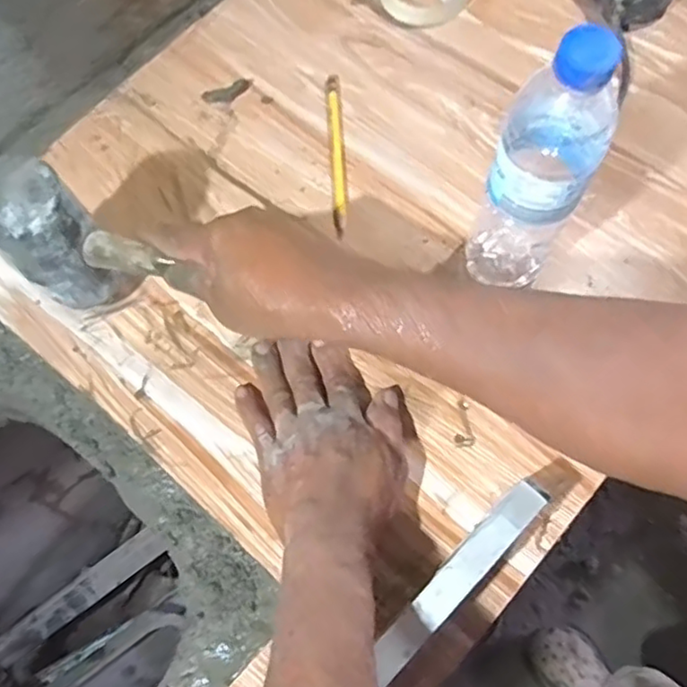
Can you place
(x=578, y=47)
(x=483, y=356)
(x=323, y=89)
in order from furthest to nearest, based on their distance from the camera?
(x=323, y=89), (x=578, y=47), (x=483, y=356)

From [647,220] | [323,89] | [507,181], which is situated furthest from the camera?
[323,89]

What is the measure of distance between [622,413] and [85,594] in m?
1.13

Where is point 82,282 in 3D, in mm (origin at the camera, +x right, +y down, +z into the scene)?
(-189, -42, 480)

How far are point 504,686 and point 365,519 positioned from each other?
106.1 centimetres

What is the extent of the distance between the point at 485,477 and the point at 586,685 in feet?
3.25

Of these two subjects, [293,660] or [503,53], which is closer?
[293,660]

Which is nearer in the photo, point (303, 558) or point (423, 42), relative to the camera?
point (303, 558)

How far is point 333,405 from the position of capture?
0.48 meters

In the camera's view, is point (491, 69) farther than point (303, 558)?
Yes

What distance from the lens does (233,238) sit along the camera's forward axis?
15.84 inches

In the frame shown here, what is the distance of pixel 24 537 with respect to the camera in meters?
1.10

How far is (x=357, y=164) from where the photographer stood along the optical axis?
59.4 cm

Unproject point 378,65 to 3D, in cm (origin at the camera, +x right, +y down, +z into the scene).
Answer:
(3.3, -25.6, 64.6)

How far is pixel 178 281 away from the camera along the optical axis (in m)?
0.45

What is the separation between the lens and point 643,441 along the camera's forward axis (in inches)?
11.94

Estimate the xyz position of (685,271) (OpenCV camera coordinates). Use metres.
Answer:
(0.283, -0.057, 0.548)

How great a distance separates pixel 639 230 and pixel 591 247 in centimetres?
4.5

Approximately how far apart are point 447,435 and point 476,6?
1.435 ft

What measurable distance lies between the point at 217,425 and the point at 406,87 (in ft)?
1.19

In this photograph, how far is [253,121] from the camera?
61.7 cm

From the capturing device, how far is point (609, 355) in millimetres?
304

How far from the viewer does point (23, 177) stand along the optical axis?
425 millimetres
